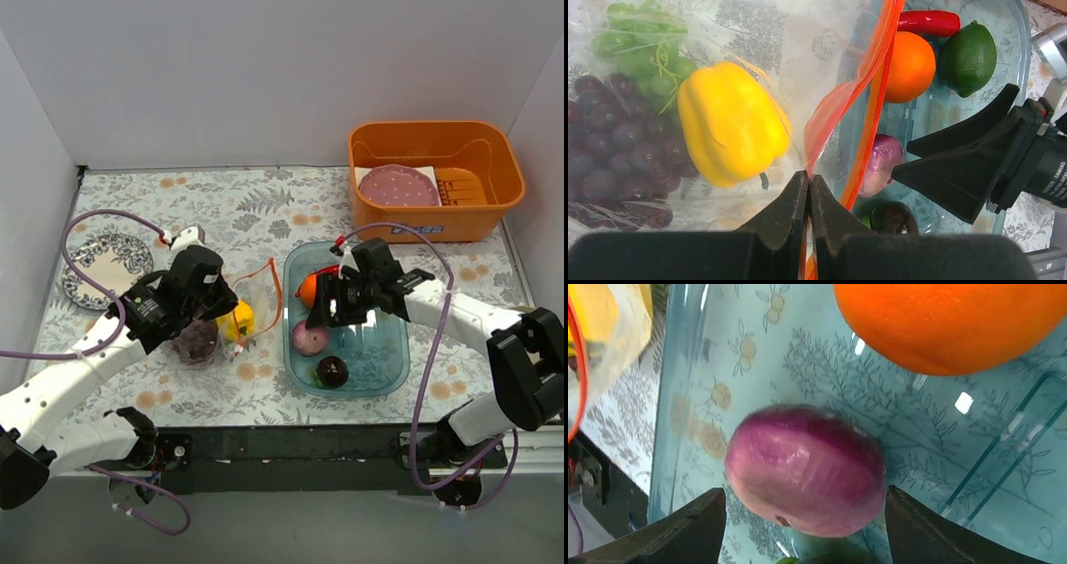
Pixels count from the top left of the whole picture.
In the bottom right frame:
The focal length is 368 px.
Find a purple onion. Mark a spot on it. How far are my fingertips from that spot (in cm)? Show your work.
Where the fingertips would meet: pixel (804, 495), depth ≈ 14.9 cm
Purple onion: pixel (806, 471), depth ≈ 15.1 cm
Forward = object depth - fingertip depth = 15.1 - 14.9 = 0.2 cm
Right of the fingertips ≈ 0.1 cm
Down from the fingertips ≈ -1.0 cm
Distance = √(forward² + right² + down²) = √(0.2² + 0.1² + (-1.0)²) = 1.0 cm
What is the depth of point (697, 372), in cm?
26.2
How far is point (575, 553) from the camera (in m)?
0.566
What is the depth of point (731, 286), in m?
0.220
